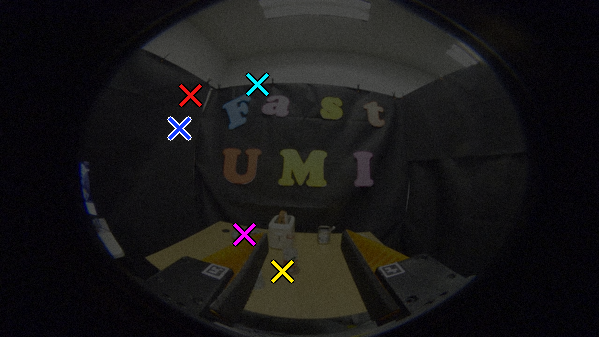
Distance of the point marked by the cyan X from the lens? 1.170 m.
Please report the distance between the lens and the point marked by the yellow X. 0.520 m.
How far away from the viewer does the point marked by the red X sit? 0.890 m.
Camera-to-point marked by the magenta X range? 0.807 m.
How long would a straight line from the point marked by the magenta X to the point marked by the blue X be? 1.034 m.
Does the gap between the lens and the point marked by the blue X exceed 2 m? Nope.
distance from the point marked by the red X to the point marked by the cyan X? 0.647 m.
